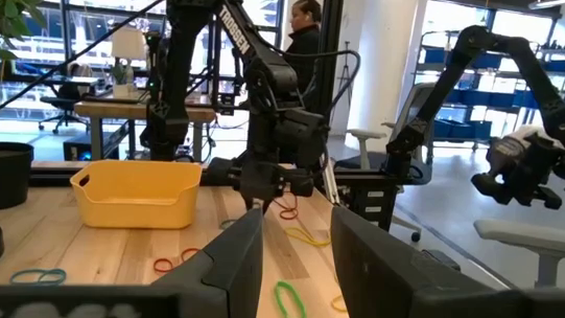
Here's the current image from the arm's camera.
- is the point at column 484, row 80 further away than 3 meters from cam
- Yep.
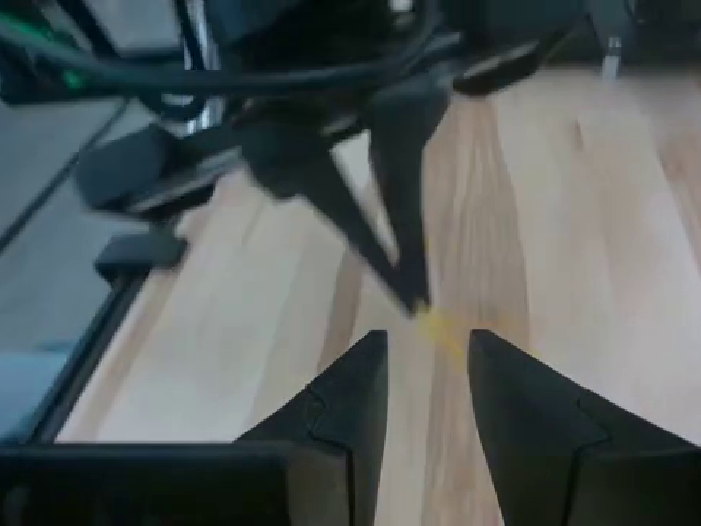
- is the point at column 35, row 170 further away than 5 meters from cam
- Nope.
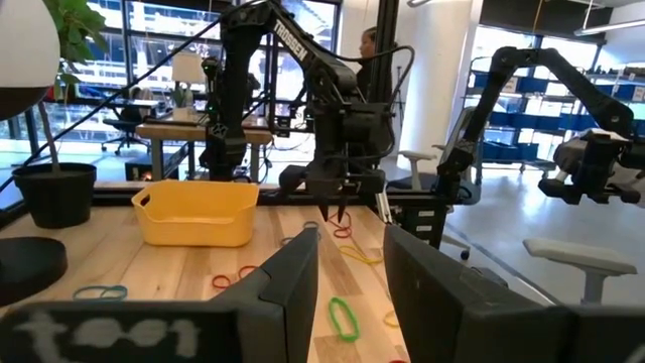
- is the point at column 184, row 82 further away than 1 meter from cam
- Yep.
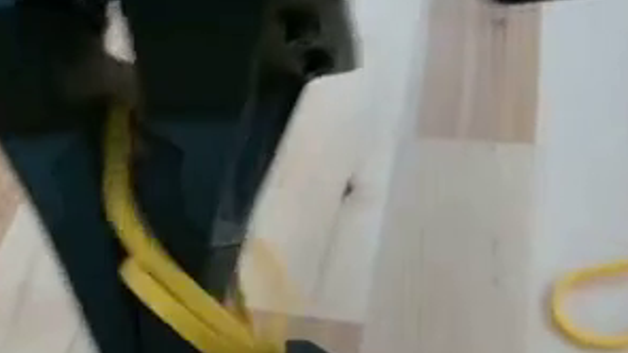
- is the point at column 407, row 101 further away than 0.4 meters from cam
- Nope.
